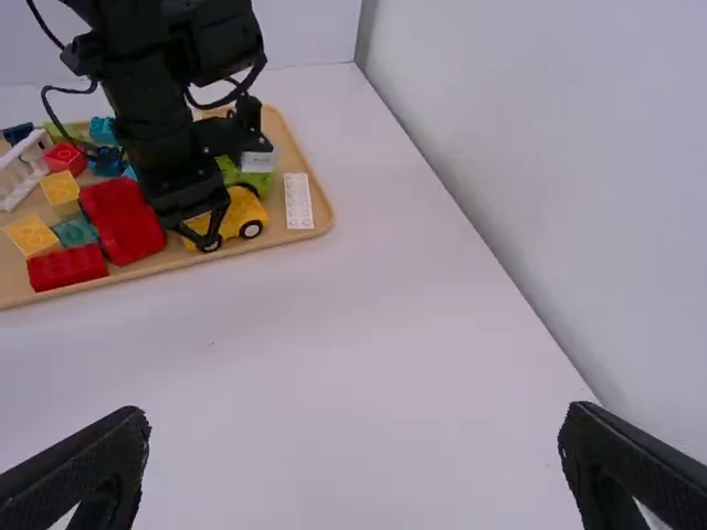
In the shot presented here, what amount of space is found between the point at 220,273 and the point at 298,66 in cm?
45.8

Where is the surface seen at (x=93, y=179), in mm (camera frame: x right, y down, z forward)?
(-312, -108, 512)

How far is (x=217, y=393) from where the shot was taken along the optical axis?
386 mm

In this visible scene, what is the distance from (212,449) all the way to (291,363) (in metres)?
0.100

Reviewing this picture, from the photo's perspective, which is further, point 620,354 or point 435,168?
point 435,168

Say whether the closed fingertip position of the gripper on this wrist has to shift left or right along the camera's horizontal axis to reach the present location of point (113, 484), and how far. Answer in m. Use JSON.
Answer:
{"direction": "left", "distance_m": 0.047}

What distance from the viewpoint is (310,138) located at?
63.1 centimetres

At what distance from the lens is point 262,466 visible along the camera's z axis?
35.5cm

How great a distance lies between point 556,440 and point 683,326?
15.2 centimetres

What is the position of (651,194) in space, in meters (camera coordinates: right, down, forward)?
(0.261, -0.067, 0.378)

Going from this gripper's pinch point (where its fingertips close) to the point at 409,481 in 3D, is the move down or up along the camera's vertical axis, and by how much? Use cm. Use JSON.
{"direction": "down", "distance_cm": 14.5}

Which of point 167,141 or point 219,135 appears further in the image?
point 219,135

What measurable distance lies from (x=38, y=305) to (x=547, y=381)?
51.0 centimetres

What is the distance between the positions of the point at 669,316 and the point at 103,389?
50.6 centimetres

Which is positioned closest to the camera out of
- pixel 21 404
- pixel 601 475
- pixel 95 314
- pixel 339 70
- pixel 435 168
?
pixel 601 475

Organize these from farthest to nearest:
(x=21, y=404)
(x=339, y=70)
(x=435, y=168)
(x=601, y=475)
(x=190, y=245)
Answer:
(x=339, y=70) > (x=435, y=168) > (x=190, y=245) > (x=21, y=404) > (x=601, y=475)

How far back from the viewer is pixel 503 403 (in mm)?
424

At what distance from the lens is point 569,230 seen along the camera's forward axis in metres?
0.466

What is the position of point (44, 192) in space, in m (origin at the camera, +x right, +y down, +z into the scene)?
(-0.355, -0.089, 0.490)

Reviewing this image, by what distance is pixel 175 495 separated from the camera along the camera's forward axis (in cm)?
33.3

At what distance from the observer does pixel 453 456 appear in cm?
38.4

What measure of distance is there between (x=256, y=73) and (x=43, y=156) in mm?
300

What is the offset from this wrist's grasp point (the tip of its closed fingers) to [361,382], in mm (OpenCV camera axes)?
(6, 72, 319)

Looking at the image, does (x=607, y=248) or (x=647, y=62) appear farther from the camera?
(x=607, y=248)

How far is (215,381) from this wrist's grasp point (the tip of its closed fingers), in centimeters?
33.0

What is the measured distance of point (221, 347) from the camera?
413 mm

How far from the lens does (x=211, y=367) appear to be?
0.400 m
